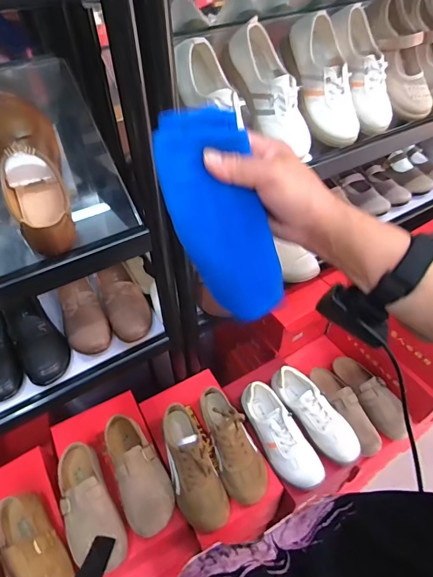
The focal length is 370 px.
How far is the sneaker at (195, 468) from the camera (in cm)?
71.2
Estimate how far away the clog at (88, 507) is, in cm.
66.2
